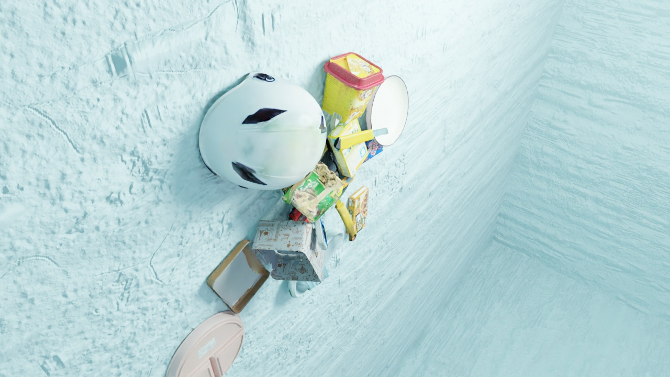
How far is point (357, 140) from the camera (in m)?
1.15
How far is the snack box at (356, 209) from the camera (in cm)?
147.9
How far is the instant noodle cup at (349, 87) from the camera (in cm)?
108.1
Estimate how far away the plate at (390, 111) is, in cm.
130.5
